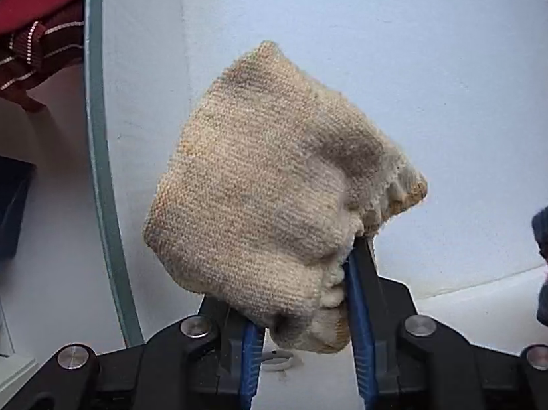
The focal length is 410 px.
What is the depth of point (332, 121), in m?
0.08
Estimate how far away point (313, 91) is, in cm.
8.3
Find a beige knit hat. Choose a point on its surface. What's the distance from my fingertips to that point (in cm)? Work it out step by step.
Where the fingertips would meet: pixel (304, 253), depth ≈ 13.1 cm
Beige knit hat: pixel (276, 199), depth ≈ 7.8 cm
Forward = object depth - fingertip depth = 7.8 - 13.1 = -5.3 cm
Right of the fingertips ≈ -0.5 cm
Down from the fingertips ≈ -2.5 cm
Total distance = √(forward² + right² + down²) = √((-5.3)² + (-0.5)² + (-2.5)²) = 5.9 cm
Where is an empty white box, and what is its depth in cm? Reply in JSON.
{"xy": [369, 13], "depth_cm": 18.3}
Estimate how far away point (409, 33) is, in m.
0.18
